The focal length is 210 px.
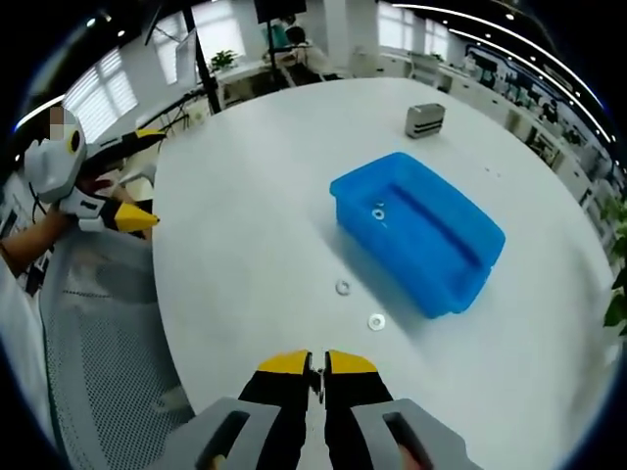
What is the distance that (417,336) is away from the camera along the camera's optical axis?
166mm

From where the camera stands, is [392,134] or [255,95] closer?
[392,134]

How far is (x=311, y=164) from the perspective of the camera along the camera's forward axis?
299 mm

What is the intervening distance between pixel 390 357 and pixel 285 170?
28.1 cm

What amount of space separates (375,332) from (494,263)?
0.426 ft

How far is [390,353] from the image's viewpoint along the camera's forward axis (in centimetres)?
16.1

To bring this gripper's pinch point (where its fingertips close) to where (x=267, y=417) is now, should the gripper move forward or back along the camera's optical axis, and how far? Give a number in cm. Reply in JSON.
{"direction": "back", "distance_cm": 7.9}

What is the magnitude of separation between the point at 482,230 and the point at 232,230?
0.972ft

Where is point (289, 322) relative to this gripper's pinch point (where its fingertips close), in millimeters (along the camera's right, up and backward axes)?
(-28, -4, -58)

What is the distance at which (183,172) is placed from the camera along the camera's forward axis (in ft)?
1.107

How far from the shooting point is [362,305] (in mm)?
186

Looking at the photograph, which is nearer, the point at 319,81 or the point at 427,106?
the point at 427,106

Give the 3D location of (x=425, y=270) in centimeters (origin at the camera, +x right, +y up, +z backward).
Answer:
(8.6, -1.5, -14.5)

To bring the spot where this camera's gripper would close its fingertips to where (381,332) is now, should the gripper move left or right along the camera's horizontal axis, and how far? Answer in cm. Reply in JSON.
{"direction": "right", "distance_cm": 5.6}

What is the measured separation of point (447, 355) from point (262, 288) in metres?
0.197

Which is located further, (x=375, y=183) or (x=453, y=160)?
(x=453, y=160)

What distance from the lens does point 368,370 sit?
0.078 meters

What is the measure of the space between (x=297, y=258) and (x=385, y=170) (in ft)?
0.485

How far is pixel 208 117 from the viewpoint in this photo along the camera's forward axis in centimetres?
45.2

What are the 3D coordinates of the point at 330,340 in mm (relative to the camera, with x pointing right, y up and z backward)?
(13, -79, -172)

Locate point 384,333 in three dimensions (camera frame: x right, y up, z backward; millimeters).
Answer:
(63, -74, -171)

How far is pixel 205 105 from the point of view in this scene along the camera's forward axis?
1.376 ft

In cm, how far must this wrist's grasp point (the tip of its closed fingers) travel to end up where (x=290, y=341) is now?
5.8

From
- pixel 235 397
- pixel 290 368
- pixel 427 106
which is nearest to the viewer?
pixel 290 368

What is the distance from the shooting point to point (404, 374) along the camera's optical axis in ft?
0.489

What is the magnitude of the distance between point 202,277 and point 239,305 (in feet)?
0.203

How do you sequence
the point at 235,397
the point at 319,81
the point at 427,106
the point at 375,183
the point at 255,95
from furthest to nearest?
the point at 255,95 → the point at 319,81 → the point at 427,106 → the point at 375,183 → the point at 235,397
